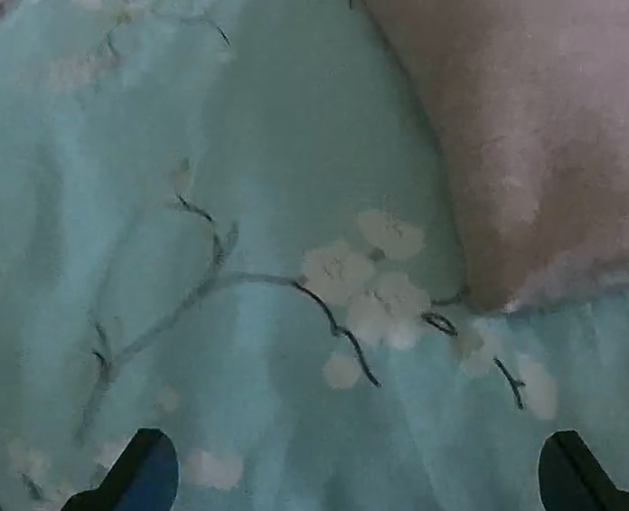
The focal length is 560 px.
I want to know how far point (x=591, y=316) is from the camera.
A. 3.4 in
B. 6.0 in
B
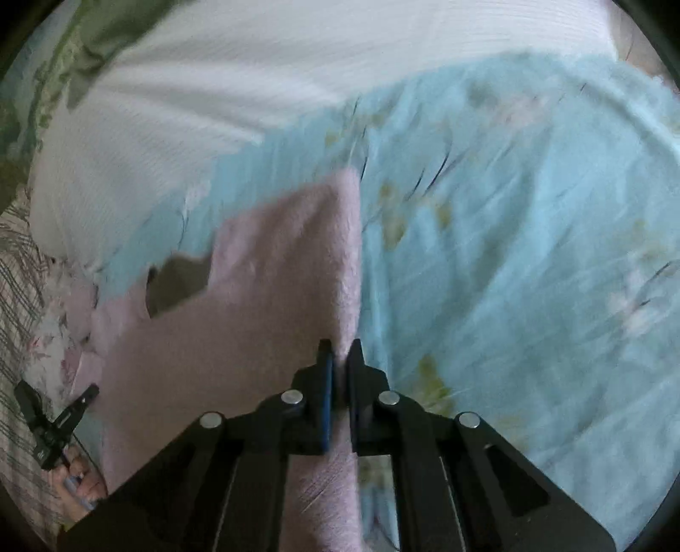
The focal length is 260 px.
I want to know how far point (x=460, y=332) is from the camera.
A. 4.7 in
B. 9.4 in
A
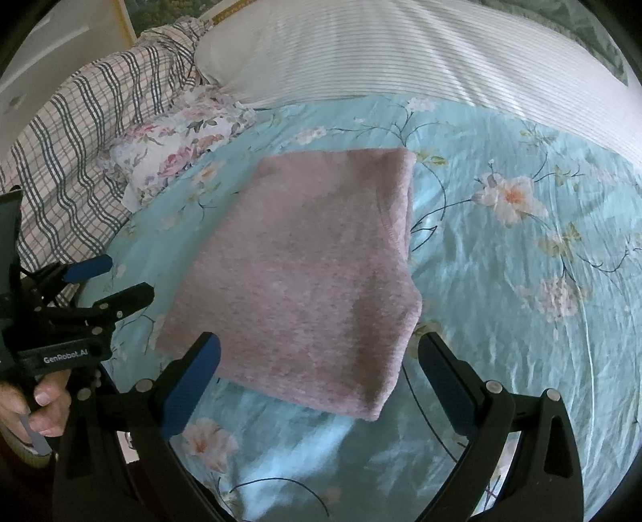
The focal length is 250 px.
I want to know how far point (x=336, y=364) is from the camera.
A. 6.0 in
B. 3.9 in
A
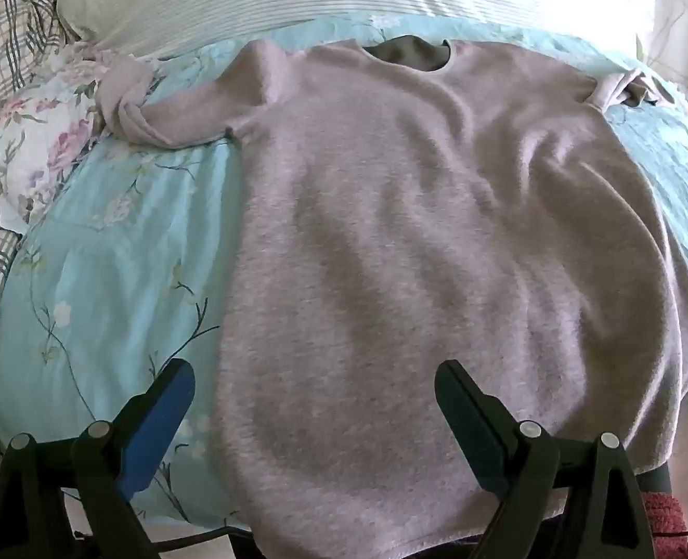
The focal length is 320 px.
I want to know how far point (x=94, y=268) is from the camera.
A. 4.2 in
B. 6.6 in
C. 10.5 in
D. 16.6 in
C
